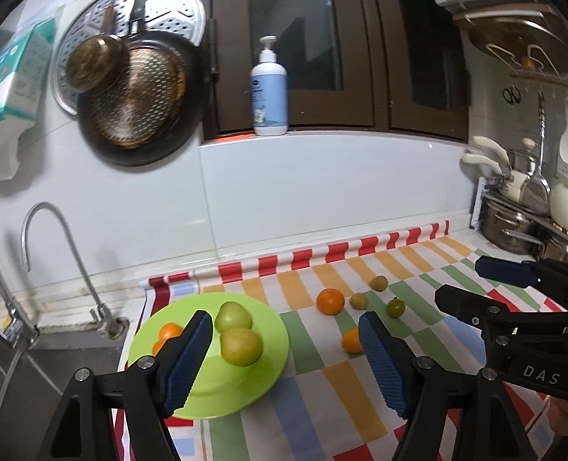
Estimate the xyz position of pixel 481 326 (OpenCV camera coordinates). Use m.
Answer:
(0.106, 0.048, 0.090)

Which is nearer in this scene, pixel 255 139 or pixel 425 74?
pixel 255 139

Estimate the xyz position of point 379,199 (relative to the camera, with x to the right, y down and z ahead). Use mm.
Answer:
(202, -69, 483)

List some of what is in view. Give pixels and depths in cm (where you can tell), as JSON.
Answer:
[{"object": "lime-green plate", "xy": [225, 393], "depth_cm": 21.4}, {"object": "sink", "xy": [20, 370]}, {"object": "striped mat", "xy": [308, 429], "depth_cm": 18.0}, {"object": "soap bottle", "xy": [269, 98], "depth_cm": 36.0}]

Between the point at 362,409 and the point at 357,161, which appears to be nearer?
the point at 362,409

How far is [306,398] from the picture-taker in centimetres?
21.6

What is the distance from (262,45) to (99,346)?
24.85 inches

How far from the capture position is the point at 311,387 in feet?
0.751

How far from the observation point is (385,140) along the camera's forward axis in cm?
43.4

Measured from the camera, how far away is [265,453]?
0.512ft

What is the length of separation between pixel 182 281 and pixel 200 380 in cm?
21.1

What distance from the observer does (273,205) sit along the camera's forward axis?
42.8cm

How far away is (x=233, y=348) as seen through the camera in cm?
24.2

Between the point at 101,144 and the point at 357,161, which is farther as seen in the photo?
the point at 357,161

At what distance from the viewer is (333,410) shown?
198mm

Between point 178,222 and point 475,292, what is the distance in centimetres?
55.8

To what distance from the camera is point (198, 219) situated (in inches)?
15.76

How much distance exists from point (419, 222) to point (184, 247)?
0.526 metres
